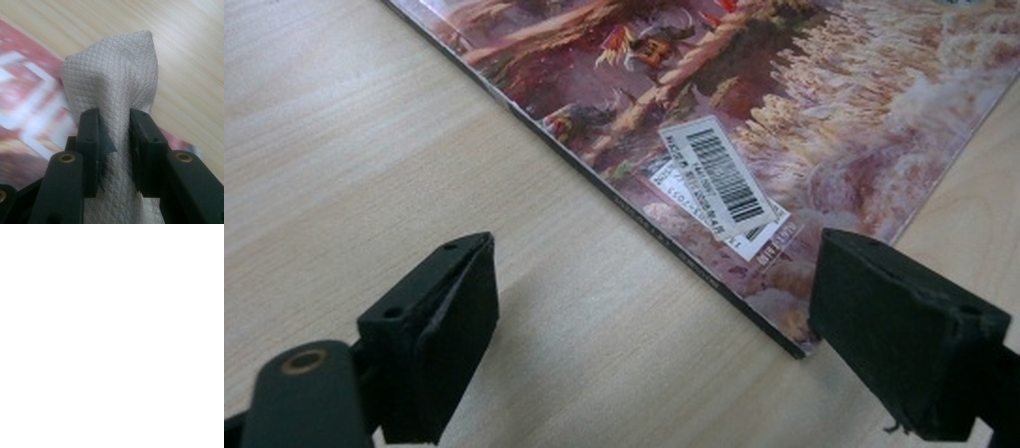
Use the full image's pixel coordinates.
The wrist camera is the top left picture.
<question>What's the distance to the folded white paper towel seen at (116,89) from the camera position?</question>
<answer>9 centimeters</answer>
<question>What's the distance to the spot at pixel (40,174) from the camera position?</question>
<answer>10 centimeters</answer>
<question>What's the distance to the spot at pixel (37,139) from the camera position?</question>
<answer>11 centimeters</answer>
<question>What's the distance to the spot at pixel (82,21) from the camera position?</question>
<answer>15 centimeters</answer>
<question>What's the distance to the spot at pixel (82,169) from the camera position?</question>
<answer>6 centimeters</answer>
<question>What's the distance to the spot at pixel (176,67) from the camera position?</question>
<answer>16 centimeters</answer>
